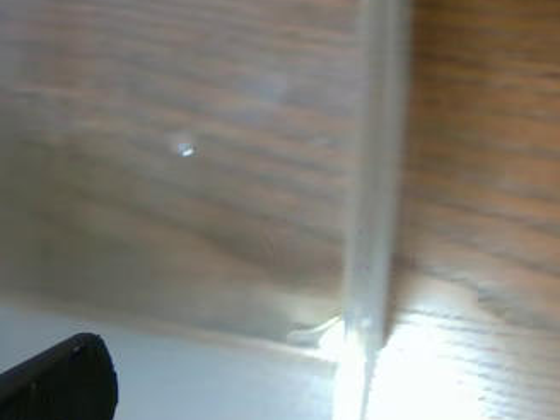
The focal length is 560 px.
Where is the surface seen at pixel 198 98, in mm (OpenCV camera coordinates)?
(-31, -44, 223)

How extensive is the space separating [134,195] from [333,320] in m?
0.10

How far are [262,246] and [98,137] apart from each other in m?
0.08

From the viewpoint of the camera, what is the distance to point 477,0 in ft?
0.58

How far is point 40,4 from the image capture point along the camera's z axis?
0.793 ft

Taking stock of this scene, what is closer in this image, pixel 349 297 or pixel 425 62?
pixel 425 62

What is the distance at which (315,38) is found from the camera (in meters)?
0.20

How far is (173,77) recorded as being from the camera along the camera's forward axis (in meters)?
0.23

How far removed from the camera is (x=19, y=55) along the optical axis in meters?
0.25

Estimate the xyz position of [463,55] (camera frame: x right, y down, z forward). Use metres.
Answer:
(0.063, -0.053, 0.182)

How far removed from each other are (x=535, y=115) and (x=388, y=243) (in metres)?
0.07

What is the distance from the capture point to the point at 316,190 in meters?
0.21

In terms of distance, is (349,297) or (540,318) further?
(349,297)

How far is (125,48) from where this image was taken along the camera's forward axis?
0.23 m

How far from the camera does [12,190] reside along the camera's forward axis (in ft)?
0.87

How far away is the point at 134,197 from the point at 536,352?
171mm

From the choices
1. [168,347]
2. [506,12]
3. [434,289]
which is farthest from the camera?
[168,347]

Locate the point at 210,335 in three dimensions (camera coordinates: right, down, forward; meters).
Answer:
(-0.028, 0.052, 0.242)

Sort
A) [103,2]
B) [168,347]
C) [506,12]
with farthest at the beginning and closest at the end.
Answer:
[168,347] > [103,2] > [506,12]

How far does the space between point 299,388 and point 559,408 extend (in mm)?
100

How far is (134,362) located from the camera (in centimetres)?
26.0

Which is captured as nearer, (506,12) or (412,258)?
(506,12)
